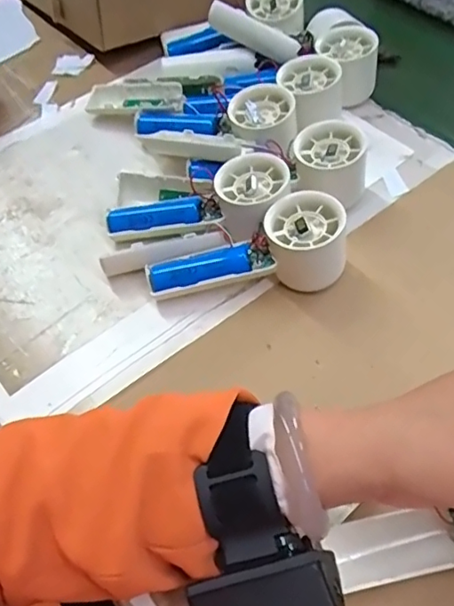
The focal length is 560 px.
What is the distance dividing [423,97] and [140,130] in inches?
11.27

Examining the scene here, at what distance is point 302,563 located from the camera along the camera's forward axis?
257 millimetres

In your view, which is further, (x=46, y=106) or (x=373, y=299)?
(x=46, y=106)

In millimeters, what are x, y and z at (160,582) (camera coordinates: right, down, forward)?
(-33, 138, 278)

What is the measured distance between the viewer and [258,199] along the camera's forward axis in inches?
16.81

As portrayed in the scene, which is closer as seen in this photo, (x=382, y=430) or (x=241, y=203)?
(x=382, y=430)

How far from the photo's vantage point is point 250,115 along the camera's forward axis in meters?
0.485

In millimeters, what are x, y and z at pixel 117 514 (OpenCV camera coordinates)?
(-50, 97, 260)

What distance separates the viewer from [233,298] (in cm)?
43.6

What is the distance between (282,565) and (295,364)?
0.519 ft

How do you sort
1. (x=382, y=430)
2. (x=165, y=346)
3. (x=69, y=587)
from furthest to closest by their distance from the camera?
(x=165, y=346), (x=69, y=587), (x=382, y=430)

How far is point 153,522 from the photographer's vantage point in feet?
0.848

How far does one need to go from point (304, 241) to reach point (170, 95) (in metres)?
0.227

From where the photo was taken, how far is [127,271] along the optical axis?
17.53 inches

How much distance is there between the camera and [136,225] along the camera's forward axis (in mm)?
454

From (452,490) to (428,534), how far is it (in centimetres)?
8.9

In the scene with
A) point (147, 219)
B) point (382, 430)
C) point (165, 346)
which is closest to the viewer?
point (382, 430)

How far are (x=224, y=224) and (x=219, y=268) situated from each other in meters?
0.045

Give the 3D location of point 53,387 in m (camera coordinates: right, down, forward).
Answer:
(-0.121, 0.059, 0.393)

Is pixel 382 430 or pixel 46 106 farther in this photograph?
pixel 46 106

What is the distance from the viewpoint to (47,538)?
0.268 meters

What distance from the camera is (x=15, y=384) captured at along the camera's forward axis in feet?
1.317

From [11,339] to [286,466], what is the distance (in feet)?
0.833
